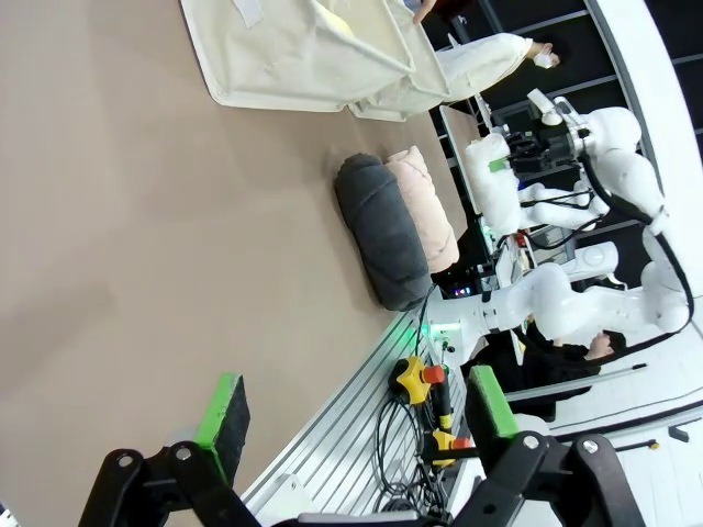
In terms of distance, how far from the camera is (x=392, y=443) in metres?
0.754

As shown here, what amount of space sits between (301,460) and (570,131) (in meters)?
0.737

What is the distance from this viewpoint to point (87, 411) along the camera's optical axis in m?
0.190

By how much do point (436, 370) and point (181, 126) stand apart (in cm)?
67.5

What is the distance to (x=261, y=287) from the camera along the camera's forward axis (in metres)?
0.352

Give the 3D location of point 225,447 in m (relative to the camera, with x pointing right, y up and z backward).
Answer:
(-0.037, -0.052, -0.106)

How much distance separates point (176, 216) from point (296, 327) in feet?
0.517

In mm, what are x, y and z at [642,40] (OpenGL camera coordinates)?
(2936, 2318, -2746)

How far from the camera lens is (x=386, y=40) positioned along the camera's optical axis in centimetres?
51.8

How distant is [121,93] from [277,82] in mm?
158

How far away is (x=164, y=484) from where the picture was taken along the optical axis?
84mm

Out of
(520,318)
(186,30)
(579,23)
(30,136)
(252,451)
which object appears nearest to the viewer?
(30,136)

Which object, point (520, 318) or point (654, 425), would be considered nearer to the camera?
point (654, 425)

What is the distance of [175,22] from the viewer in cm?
31.5

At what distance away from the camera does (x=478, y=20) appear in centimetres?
352.7

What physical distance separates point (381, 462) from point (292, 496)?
0.858 feet

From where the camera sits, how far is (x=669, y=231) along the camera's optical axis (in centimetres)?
59.3

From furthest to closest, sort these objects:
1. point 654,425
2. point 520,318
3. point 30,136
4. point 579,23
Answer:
point 579,23 → point 520,318 → point 654,425 → point 30,136

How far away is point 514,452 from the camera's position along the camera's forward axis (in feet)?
0.286

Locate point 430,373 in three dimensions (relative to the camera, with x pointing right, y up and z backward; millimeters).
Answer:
(164, -216, -797)

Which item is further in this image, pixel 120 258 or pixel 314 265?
pixel 314 265

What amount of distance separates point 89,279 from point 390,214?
0.356 m

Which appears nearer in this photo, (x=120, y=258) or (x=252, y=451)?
(x=120, y=258)
